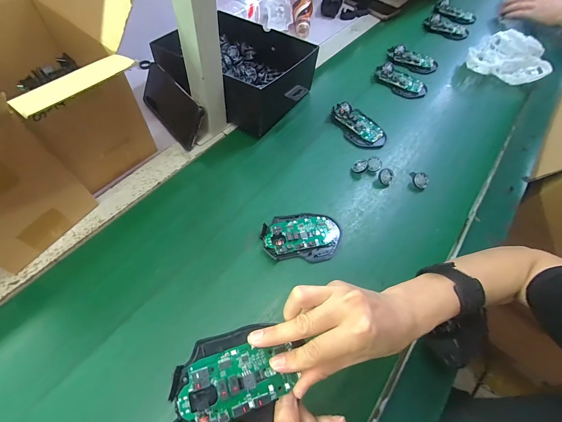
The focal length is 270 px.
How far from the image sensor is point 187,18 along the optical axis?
32.1 cm

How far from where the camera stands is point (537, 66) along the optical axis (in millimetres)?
817

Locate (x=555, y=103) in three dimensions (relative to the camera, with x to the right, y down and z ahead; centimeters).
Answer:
(72.9, -29.0, 76.0)

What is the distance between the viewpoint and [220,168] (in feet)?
1.51

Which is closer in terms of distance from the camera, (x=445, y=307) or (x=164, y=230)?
(x=445, y=307)

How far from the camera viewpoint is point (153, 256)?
0.36 metres

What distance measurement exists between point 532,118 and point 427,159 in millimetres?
350

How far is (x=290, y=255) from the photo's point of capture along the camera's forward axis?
38.7cm

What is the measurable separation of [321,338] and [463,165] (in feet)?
1.65

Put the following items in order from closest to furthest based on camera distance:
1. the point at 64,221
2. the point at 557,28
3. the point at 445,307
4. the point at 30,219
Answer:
1. the point at 445,307
2. the point at 30,219
3. the point at 64,221
4. the point at 557,28

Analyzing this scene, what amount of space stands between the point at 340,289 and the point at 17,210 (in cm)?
36.2

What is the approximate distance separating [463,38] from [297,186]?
0.89 meters

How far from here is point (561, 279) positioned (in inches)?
11.89

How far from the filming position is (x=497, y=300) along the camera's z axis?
35.0 centimetres

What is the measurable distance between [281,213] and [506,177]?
42.8 cm

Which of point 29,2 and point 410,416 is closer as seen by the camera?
point 410,416

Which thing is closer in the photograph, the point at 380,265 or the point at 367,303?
the point at 367,303

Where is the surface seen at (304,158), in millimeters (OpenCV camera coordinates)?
(41, -95, 486)

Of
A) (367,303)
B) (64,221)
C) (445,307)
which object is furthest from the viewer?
(64,221)

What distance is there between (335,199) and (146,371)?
341 millimetres

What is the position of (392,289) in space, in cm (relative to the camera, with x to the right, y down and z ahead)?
(11.1, 7.8, 28.4)

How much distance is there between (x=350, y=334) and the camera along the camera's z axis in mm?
216

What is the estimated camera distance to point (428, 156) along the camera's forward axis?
546 millimetres
